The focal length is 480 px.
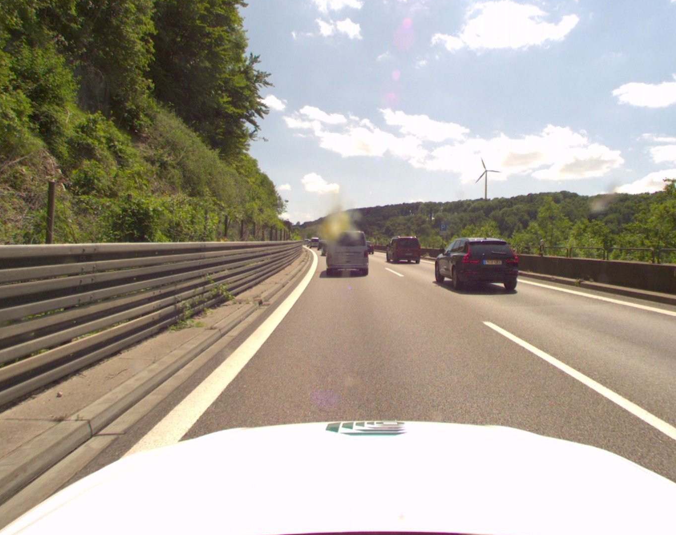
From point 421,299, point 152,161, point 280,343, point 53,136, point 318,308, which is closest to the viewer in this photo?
point 280,343

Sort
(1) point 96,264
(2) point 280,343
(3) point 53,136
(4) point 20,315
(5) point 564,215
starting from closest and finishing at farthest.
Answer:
(4) point 20,315, (1) point 96,264, (2) point 280,343, (3) point 53,136, (5) point 564,215

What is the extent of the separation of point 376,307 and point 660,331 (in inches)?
215

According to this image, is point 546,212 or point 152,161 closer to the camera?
point 152,161

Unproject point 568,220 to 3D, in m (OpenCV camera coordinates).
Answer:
(14.17, -2.89, 28.95)

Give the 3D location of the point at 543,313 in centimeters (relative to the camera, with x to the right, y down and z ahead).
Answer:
(422, 92, 979)

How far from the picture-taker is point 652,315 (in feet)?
31.1

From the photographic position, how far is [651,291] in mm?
12221

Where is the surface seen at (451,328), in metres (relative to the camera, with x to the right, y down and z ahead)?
(1.97, 1.03, 8.40)

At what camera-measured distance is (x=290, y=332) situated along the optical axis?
27.1ft

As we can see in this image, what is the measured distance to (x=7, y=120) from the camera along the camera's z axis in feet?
39.2

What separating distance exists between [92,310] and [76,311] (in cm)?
89

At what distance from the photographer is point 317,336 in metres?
7.86

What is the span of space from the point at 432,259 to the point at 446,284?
20513 mm

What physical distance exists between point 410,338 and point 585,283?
992 cm

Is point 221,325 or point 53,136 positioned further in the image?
point 53,136

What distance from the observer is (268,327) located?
8726 millimetres

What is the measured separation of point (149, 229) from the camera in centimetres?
931

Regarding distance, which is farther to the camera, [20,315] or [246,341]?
[246,341]

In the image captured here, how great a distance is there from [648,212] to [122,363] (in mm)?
30150

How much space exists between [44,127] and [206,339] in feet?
35.9

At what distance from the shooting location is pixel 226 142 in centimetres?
4279

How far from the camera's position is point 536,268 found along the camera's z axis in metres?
20.1
